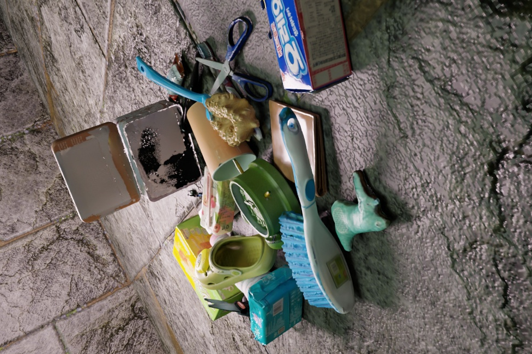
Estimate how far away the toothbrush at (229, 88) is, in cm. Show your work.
Edges: (198, 43), (260, 141)
Actual size across the line of sight ~ 17.8 cm
Size in pixels = sqrt((260 - 198)**2 + (141 - 43)**2) = 116 px
Focal length ~ 500 px
Depth = focal length * actual size / size in pixels = 500 * 17.8 / 116 = 76.7 cm
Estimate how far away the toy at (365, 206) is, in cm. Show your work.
Edges: (352, 173), (386, 228)
Actual size across the line of sight ~ 7.7 cm
Size in pixels = sqrt((386 - 352)**2 + (228 - 173)**2) = 65 px
Depth = focal length * actual size / size in pixels = 500 * 7.7 / 65 = 59.2 cm
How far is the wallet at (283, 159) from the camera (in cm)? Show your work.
Edges: (270, 100), (322, 196)
Actual size across the line of sight ~ 14.5 cm
Size in pixels = sqrt((322 - 270)**2 + (196 - 100)**2) = 109 px
Depth = focal length * actual size / size in pixels = 500 * 14.5 / 109 = 66.5 cm
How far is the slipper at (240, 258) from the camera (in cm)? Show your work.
Edges: (197, 279), (276, 250)
Actual size across the line of sight ~ 15.1 cm
Size in pixels = sqrt((276 - 197)**2 + (279 - 250)**2) = 84 px
Depth = focal length * actual size / size in pixels = 500 * 15.1 / 84 = 89.9 cm
